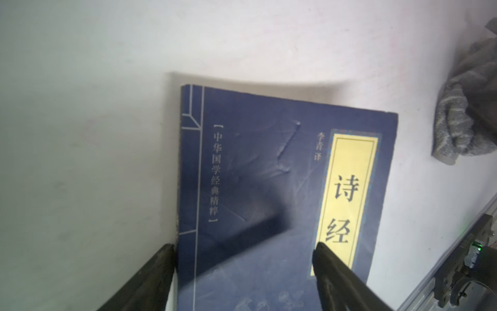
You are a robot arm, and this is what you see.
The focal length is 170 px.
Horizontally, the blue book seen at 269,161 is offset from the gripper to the right.
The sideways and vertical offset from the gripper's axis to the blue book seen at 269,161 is 0.5 in to the right and 1.8 in up.
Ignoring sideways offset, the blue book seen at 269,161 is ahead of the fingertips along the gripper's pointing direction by 0.6 in.
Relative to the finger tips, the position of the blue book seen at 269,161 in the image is higher.
